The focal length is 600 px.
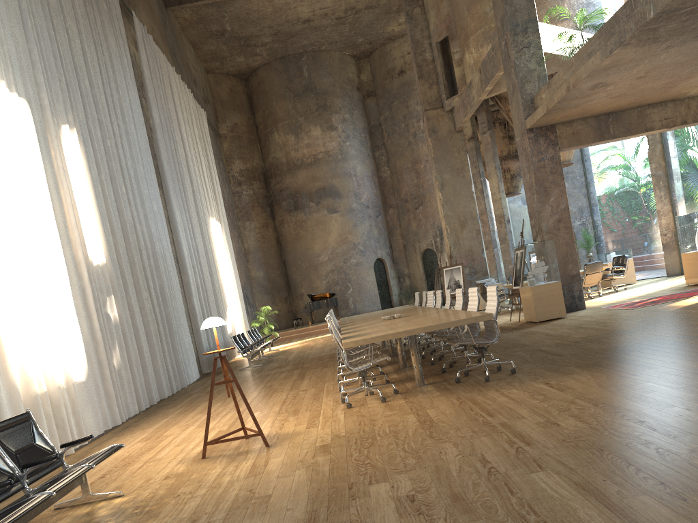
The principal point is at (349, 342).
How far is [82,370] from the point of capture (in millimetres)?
7667

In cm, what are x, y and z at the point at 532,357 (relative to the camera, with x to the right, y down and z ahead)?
(236, 19, 771)

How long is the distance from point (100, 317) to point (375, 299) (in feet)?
60.1

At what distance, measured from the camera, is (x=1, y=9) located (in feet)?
24.3

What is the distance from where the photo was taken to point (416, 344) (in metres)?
7.14

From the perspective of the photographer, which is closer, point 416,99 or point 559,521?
point 559,521

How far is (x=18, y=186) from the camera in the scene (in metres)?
6.98

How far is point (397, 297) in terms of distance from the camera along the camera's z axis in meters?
27.1

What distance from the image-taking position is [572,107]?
439 inches

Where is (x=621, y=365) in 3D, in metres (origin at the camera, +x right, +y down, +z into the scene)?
(2.77, 0.23, 6.08)

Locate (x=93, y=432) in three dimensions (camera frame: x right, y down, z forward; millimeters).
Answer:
(-3240, 1148, 7603)

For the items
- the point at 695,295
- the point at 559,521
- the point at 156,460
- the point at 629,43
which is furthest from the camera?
the point at 695,295

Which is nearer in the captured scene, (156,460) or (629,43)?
(156,460)

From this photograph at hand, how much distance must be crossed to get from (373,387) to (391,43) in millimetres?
22966

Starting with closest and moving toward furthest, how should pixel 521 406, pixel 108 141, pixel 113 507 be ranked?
1. pixel 113 507
2. pixel 521 406
3. pixel 108 141

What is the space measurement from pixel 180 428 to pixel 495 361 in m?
3.97

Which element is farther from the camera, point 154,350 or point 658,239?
point 658,239

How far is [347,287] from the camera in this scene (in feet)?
84.4

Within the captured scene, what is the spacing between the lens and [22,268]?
6672 millimetres

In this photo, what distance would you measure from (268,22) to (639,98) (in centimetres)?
1514

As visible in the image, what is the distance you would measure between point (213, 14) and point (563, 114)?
46.9 feet

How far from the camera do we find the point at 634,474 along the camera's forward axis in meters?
3.19

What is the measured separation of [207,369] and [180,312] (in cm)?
195
